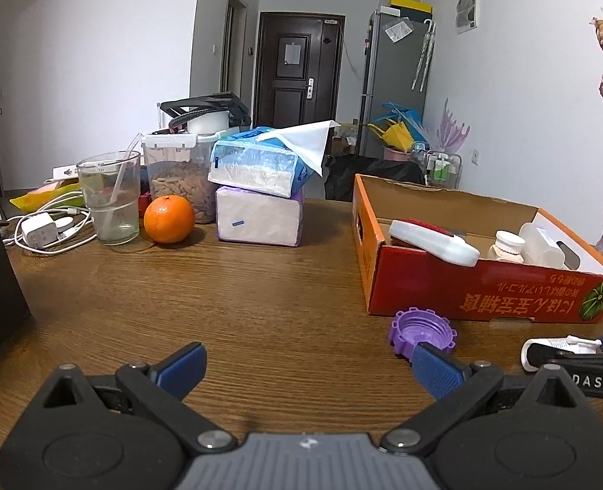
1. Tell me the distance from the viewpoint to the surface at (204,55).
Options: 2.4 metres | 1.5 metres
2.4 metres
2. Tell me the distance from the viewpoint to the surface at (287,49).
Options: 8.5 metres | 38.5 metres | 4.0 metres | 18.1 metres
4.0 metres
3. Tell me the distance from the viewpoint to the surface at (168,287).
0.3 metres.
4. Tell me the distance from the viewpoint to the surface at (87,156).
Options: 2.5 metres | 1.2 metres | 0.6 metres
2.5 metres
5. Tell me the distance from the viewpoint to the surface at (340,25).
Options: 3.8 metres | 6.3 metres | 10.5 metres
3.8 metres
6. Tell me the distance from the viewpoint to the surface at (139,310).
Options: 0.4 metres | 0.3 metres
0.3 metres
